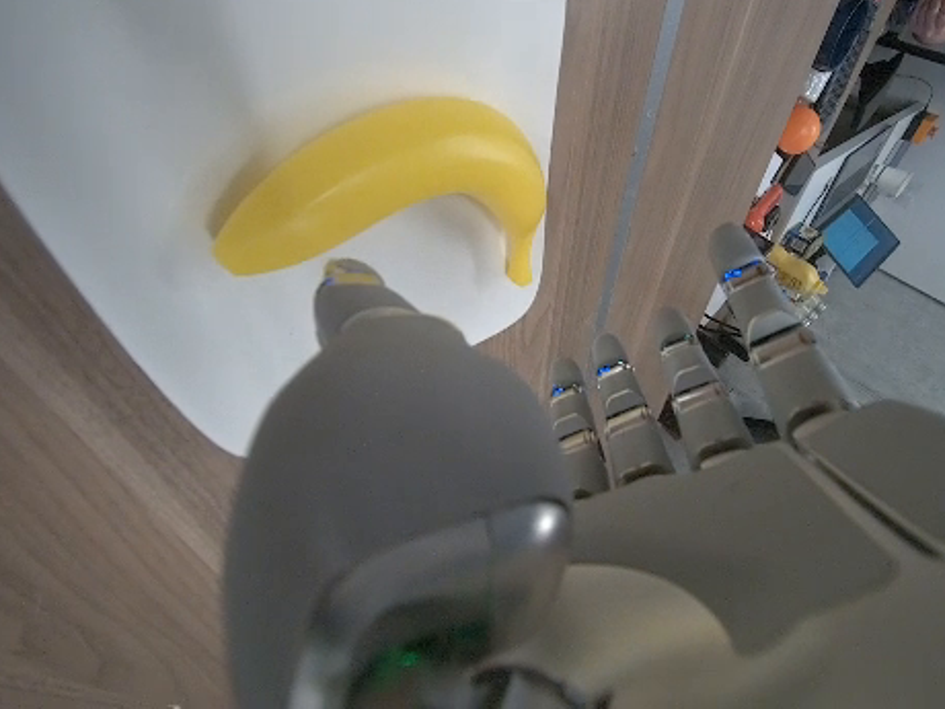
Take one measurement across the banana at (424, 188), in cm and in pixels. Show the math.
Actual span ≈ 13.3 cm
Edge pixels: (255, 184), (544, 192)
Span in the image = √((544 - 255)² + (192 - 184)²) = 289 px
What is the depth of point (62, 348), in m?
0.169
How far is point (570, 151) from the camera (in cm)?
29.7
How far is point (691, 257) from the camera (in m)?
0.534
